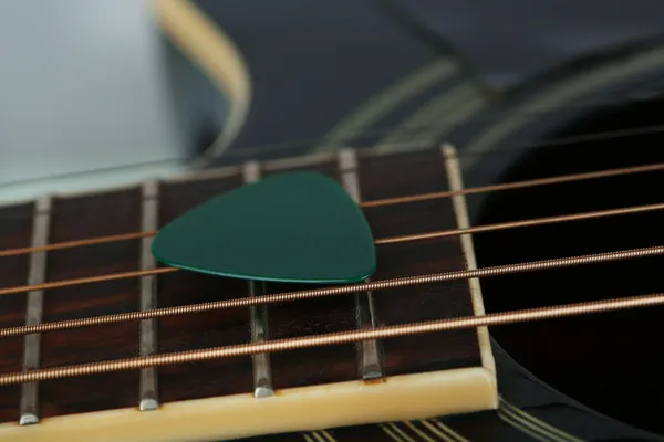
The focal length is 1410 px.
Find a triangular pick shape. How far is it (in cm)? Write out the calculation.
Position in the image: (273, 232)
Endpoints: (154, 239), (369, 230)
Apparent size = sqrt((369 - 154)^2 + (239 - 230)^2) = 215 px
Actual size ≈ 3.0 cm
Distance from the camera = focal length * actual size / apparent size = 1410 * 3.0 / 215 = 19.7 cm
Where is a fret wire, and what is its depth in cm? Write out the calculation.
Position in the image: (259, 314)
Endpoints: (250, 161), (263, 396)
Apparent size = sqrt((263 - 250)^2 + (396 - 161)^2) = 235 px
Actual size ≈ 3.1 cm
Distance from the camera = focal length * actual size / apparent size = 1410 * 3.1 / 235 = 18.6 cm
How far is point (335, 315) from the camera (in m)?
0.186
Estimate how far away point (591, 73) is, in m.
0.230
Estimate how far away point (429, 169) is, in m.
0.210
